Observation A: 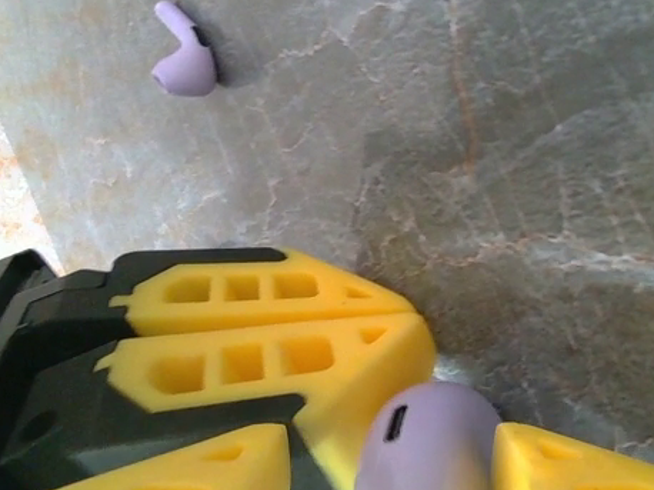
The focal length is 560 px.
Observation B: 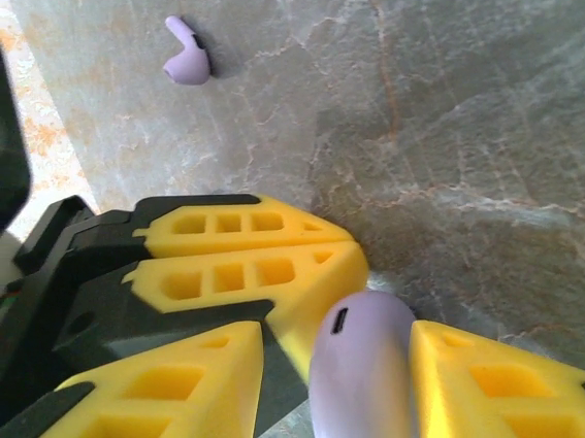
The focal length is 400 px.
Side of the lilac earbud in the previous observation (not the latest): left.
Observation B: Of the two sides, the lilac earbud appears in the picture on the left.
